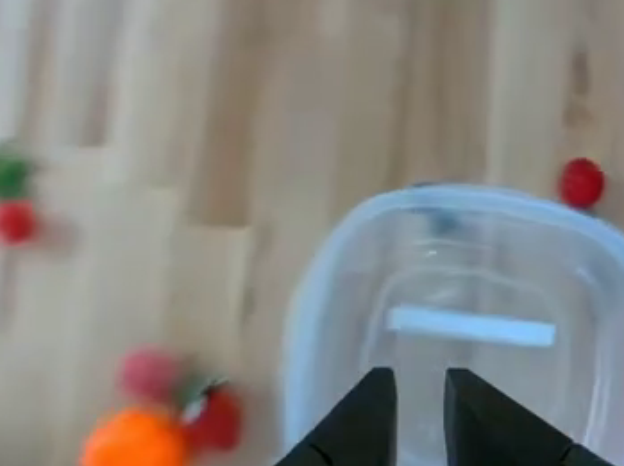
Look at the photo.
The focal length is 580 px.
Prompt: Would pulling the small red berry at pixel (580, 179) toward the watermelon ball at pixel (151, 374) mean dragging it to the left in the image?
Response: yes

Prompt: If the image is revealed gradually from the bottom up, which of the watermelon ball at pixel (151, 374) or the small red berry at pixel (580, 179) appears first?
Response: the watermelon ball

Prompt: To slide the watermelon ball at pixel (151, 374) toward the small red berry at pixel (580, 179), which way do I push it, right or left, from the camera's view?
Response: right

